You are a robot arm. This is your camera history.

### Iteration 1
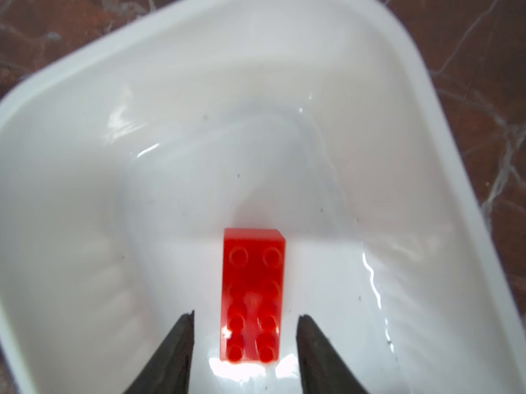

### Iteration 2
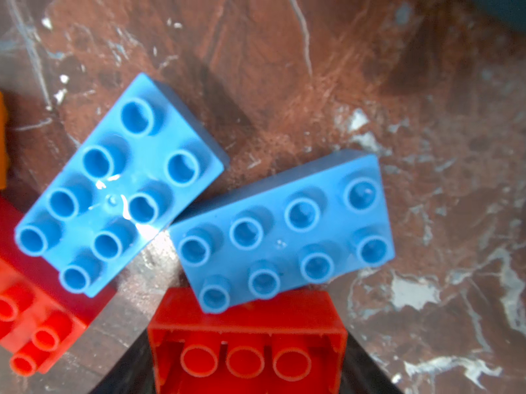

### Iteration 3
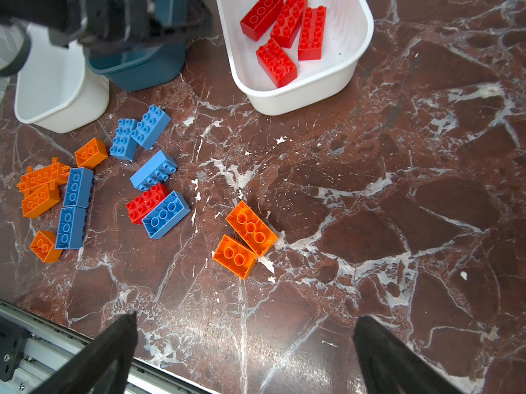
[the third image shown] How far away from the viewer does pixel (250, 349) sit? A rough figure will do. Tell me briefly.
26 cm.


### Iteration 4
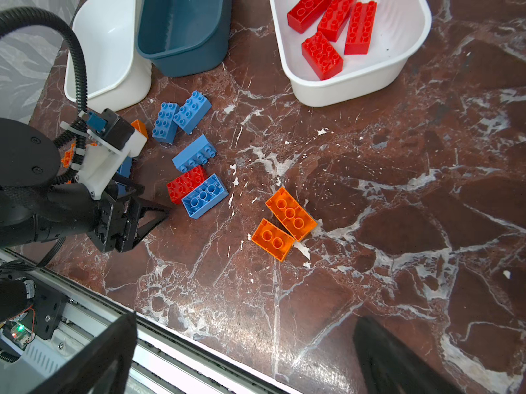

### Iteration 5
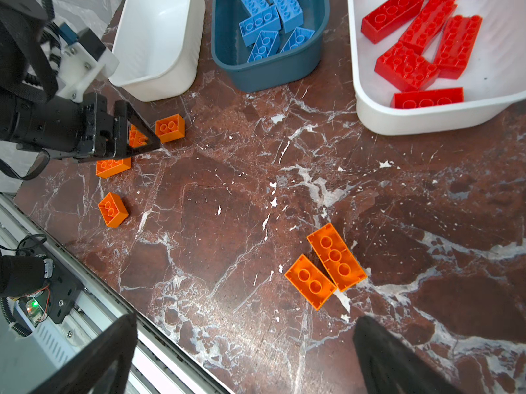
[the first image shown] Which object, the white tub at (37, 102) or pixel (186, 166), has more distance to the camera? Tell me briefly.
Pixel (186, 166) is more distant.

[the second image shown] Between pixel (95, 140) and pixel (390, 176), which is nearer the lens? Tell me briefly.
Pixel (95, 140).

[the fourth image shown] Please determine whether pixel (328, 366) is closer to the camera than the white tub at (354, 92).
Yes.

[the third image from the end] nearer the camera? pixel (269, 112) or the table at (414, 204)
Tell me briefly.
It looks like the table at (414, 204) is nearer.

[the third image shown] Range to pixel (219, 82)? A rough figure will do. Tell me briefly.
Approximately 36 cm.

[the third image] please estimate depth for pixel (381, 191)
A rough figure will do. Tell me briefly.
I'd say 28 cm.

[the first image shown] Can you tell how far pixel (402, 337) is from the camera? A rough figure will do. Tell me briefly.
14 cm from the camera.

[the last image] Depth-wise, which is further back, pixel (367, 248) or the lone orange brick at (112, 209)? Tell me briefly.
The lone orange brick at (112, 209) is the more distant one.

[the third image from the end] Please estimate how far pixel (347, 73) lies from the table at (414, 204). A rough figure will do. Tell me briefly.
The distance is about 16 cm.

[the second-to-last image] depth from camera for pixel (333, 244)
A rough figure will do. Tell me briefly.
Roughly 29 cm from the viewpoint.

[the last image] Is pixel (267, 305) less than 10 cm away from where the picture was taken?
No.

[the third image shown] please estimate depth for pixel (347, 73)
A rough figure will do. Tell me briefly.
Pixel (347, 73) sits about 27 cm away.

